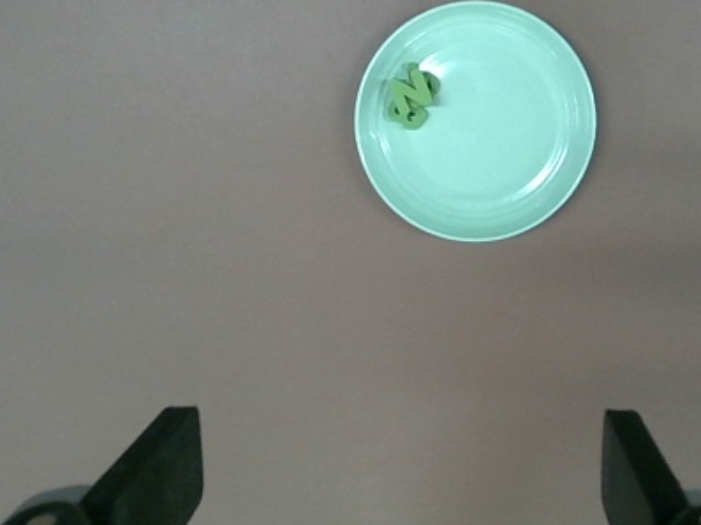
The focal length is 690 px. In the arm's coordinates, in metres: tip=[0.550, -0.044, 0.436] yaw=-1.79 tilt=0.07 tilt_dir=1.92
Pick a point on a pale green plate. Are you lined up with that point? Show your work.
Pale green plate: at (499, 155)
Where the gripper would land: (463, 198)
Gap right in the picture: about 0.032 m
Gap up in the picture: about 0.037 m
Picture right, in the arm's axes = (cos(yaw), sin(yaw)) = (cos(-1.79), sin(-1.79)) = (-0.217, -0.976)
Picture up, in the arm's axes = (-sin(yaw), cos(yaw)) = (0.976, -0.217)
Move = gap right * picture right + gap up * picture up = 0.032 * (-0.217, -0.976) + 0.037 * (0.976, -0.217) = (0.029, -0.039) m
Goal = tip + move = (0.550, -0.044) + (0.029, -0.039) = (0.579, -0.083) m
Length of the move = sqrt(0.029^2 + (-0.039)^2) = 0.049 m
Lined up (within 0.02 m)? 0.049 >= 0.02, so no
